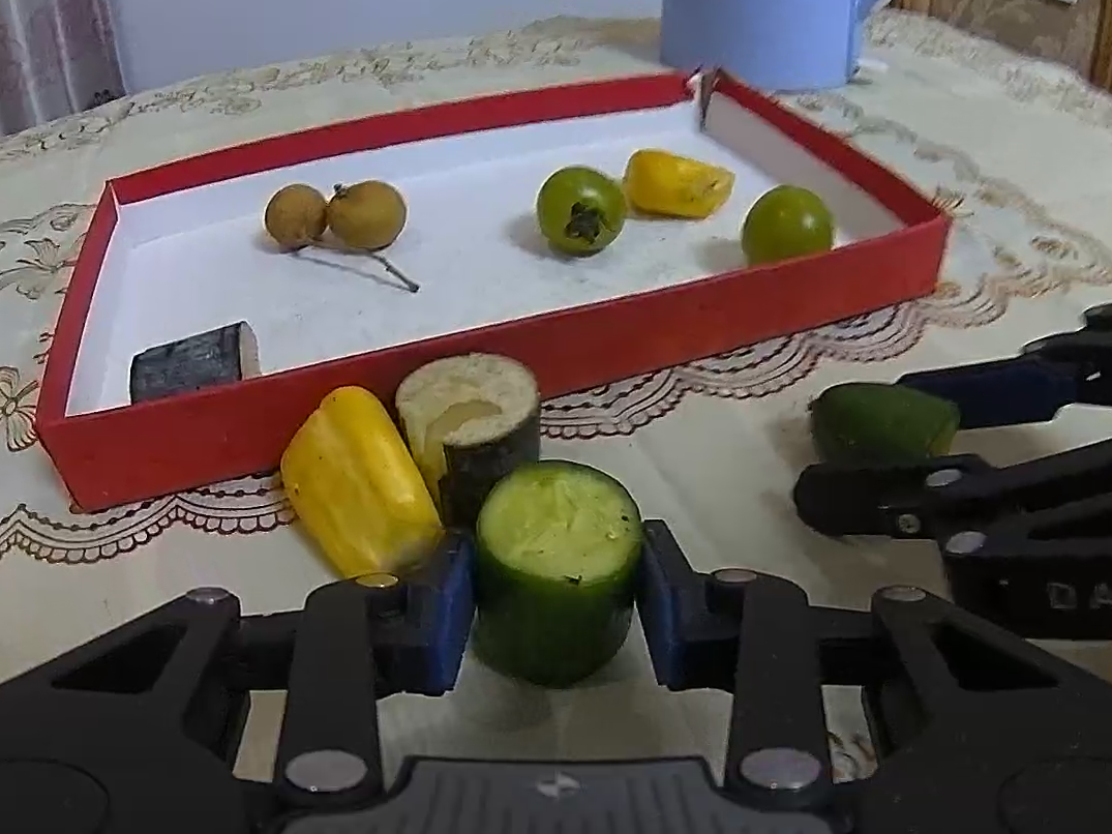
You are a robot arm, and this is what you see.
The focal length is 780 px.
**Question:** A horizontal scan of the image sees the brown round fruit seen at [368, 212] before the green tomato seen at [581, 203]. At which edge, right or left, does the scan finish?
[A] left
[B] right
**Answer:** [B] right

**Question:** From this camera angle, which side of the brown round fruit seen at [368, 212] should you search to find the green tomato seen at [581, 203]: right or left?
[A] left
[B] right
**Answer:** [B] right

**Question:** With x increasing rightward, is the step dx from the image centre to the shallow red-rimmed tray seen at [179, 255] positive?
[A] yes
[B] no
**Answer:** [B] no

